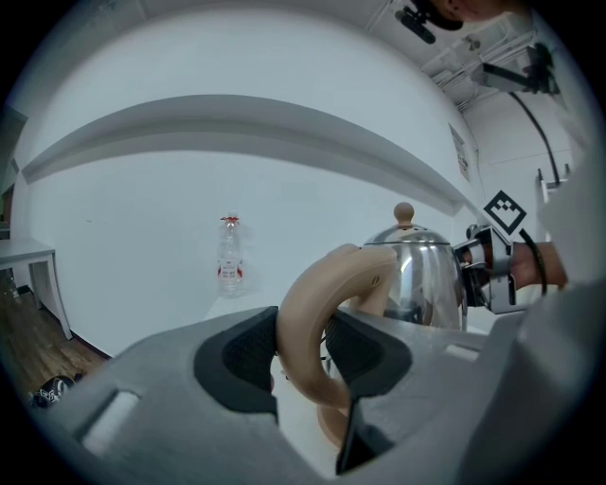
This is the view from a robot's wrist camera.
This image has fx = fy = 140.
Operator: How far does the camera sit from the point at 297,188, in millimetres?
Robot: Somewhere near 567 mm.
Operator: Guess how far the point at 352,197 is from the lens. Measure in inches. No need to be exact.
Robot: Roughly 25 in.
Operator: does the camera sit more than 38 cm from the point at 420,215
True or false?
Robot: True
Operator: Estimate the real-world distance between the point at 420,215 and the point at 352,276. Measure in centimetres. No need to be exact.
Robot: 104 cm
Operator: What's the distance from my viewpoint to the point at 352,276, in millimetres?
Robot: I'd say 96 mm.
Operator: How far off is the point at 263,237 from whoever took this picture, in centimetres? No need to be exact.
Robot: That's 54 cm.
